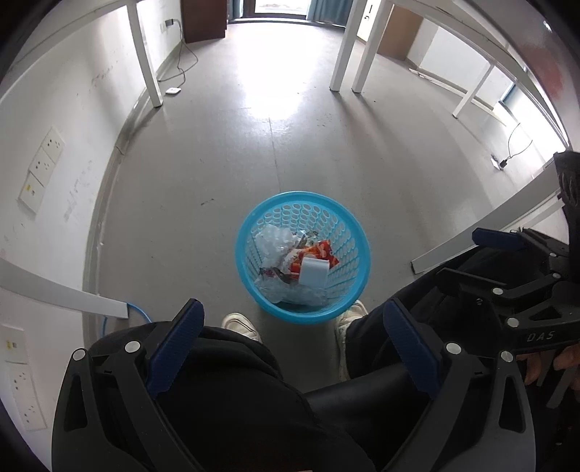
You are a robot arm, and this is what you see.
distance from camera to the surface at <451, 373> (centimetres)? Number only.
5
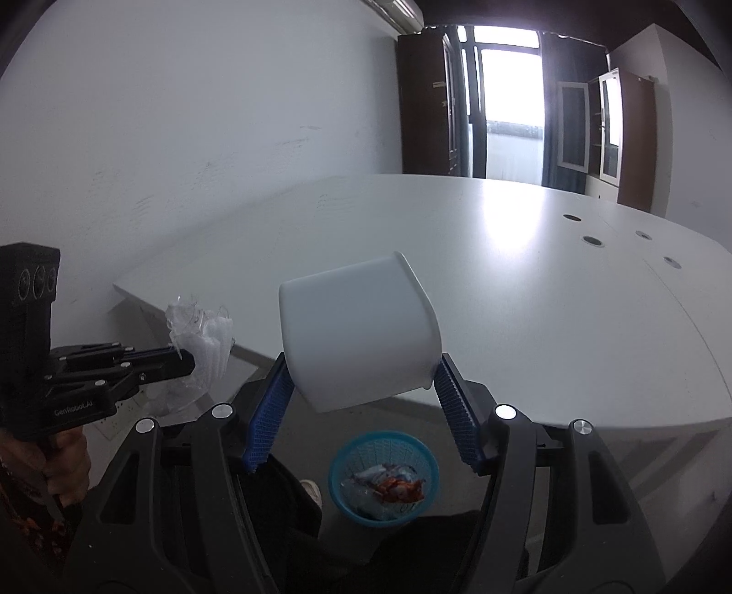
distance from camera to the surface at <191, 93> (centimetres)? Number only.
59
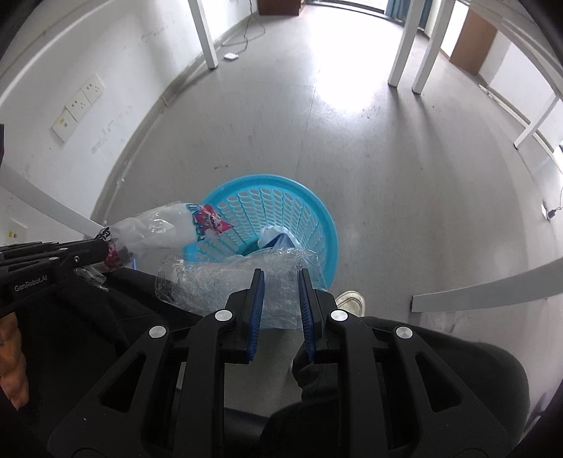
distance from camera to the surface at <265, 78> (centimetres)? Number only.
89
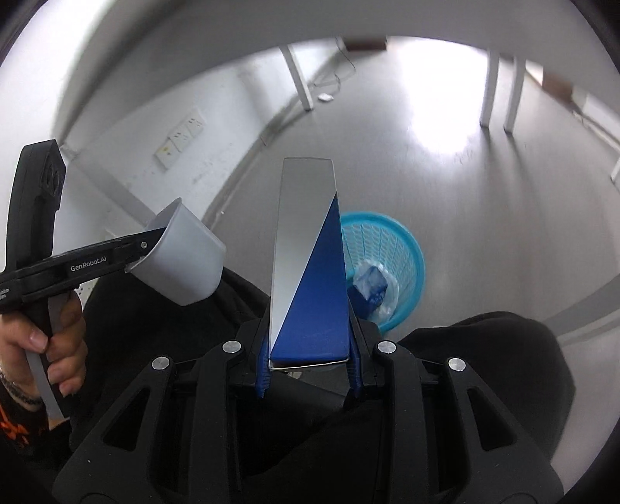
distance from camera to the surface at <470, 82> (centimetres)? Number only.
108
